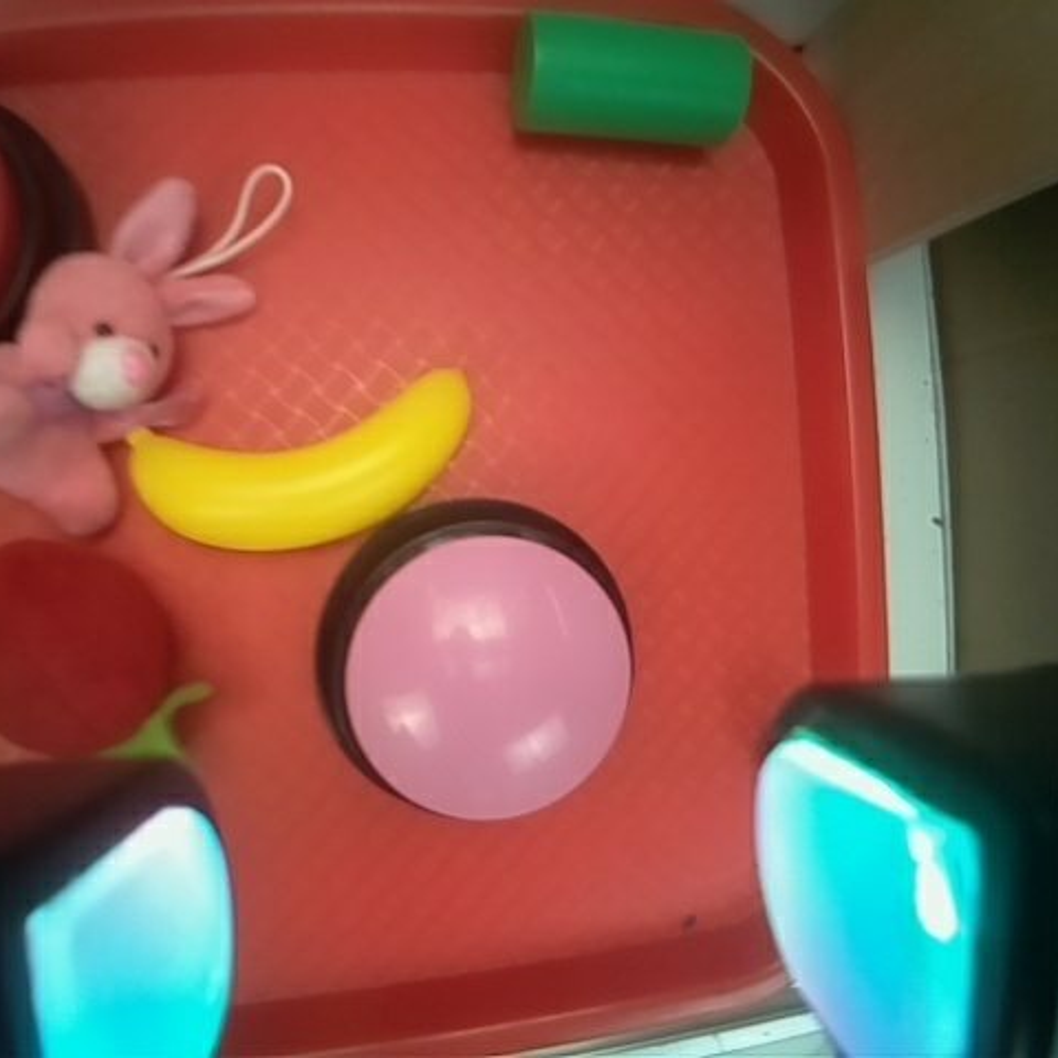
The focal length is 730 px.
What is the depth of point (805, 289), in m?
0.209
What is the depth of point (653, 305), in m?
0.205
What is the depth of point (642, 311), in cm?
20.4
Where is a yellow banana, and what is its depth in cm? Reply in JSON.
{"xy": [300, 497], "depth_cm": 17.1}
